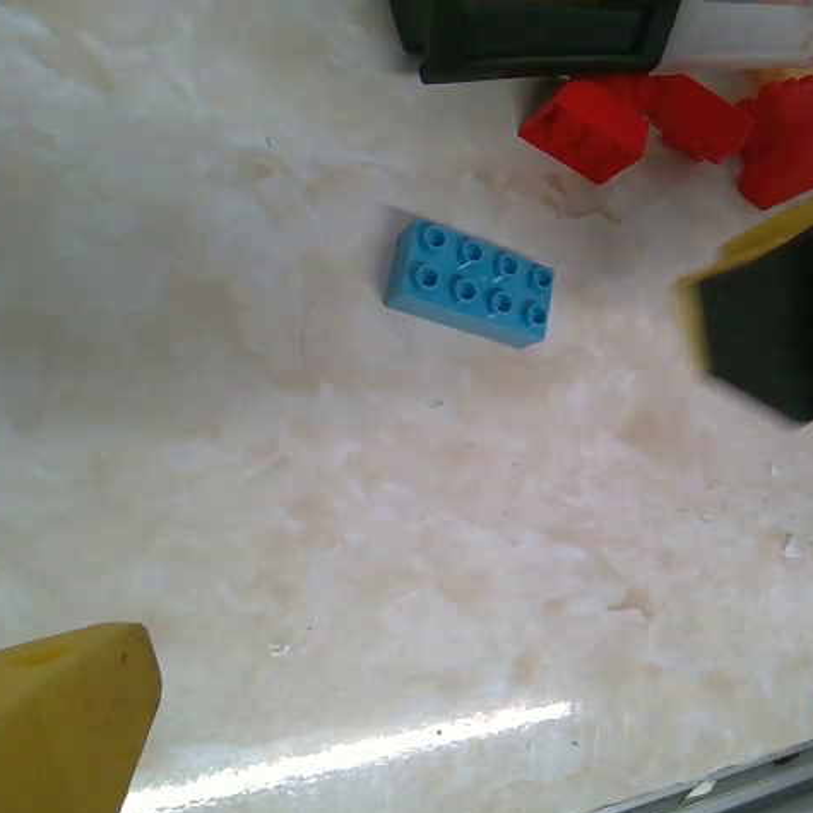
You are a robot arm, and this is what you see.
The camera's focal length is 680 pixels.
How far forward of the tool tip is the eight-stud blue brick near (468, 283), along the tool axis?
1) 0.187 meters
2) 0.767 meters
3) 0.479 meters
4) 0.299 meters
1
